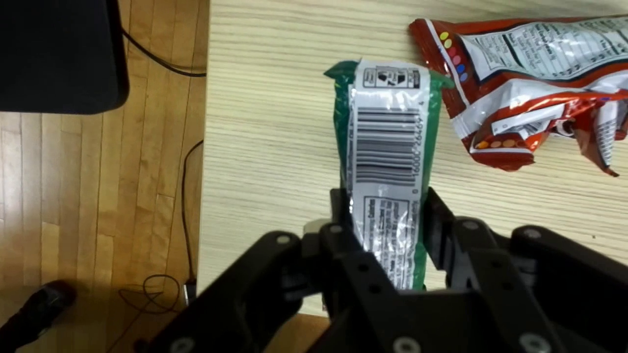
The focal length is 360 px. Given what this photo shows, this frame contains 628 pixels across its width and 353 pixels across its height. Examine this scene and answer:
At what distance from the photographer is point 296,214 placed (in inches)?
11.62

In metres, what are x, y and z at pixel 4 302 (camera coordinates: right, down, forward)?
(-1.081, 0.450, 1.237)

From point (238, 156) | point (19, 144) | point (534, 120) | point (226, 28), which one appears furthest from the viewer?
point (19, 144)

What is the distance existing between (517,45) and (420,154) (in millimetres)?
133

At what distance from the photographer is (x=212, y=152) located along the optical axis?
0.925 feet

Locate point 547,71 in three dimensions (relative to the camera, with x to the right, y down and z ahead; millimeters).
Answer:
(132, -58, 205)

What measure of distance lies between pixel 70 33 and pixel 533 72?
283 millimetres

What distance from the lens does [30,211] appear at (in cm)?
113.1

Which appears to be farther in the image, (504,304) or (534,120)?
(534,120)

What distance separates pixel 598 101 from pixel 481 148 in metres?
0.061

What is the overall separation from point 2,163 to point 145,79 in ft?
1.784

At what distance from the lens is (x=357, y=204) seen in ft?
0.507

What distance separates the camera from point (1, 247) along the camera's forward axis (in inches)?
46.25

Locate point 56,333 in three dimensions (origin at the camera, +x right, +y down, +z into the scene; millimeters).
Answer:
(-925, 570, 1269)

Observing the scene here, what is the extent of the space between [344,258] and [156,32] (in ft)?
3.364

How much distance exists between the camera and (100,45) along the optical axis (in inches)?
9.03

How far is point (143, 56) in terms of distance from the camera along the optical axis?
0.965 m

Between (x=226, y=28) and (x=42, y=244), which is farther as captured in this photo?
(x=42, y=244)

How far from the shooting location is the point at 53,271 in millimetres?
1194

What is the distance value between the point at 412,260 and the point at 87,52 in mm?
235

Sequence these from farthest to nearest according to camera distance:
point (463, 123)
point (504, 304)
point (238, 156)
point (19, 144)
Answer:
1. point (19, 144)
2. point (238, 156)
3. point (463, 123)
4. point (504, 304)

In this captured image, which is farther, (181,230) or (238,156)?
(181,230)

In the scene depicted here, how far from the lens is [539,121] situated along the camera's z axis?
189mm
